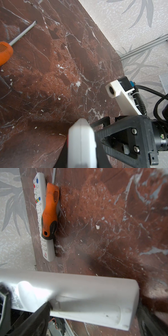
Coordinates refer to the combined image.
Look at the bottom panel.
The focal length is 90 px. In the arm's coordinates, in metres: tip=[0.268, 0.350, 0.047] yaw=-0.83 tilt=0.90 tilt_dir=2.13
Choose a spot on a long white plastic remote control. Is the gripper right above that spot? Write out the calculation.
Long white plastic remote control: at (84, 288)
Going straight down, the gripper lands at: (90, 306)
Offset right in the image ≈ -0.002 m
Offset up in the image ≈ 0.022 m
Image right, in the arm's axes = (cos(yaw), sin(yaw)) = (cos(-0.83), sin(-0.83)) = (0.675, -0.738)
Image up, in the arm's axes = (-sin(yaw), cos(yaw)) = (0.738, 0.675)
Move = offset right × image right + offset up × image up = -0.002 × (0.675, -0.738) + 0.022 × (0.738, 0.675) = (0.015, 0.016) m
Target = tip + move = (0.268, 0.350) + (0.015, 0.016) = (0.283, 0.366) m
Length of the move = √(0.015² + 0.016²) = 0.022 m
Lined up (within 0.02 m)? 0.022 ≥ 0.02, so no
